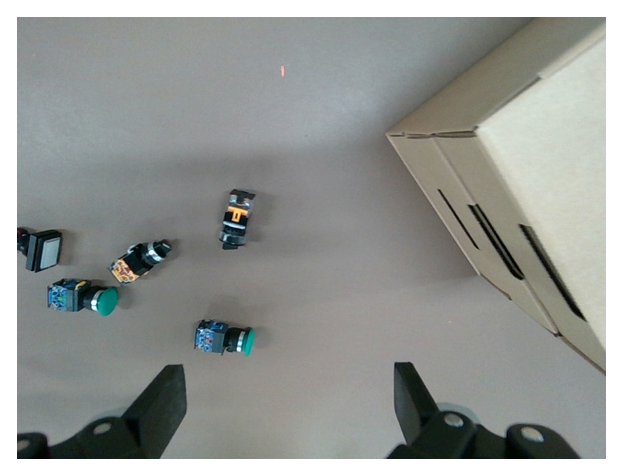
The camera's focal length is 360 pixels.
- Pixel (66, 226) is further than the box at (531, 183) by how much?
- 25.3 cm
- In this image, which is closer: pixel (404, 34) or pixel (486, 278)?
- pixel (404, 34)
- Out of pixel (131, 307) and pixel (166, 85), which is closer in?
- pixel (166, 85)
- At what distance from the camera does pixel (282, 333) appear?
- 52.3 cm
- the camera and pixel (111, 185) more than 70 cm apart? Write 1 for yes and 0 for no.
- 0
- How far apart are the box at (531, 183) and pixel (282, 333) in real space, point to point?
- 39.5 cm
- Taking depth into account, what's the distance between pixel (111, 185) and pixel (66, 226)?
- 8.7 cm
